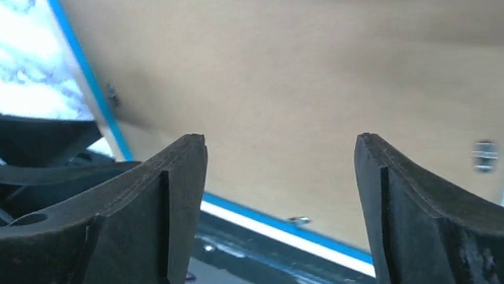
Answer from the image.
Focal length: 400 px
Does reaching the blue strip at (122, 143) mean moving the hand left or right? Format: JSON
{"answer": "left"}
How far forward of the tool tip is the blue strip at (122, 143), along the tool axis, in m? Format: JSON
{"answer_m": 0.130}
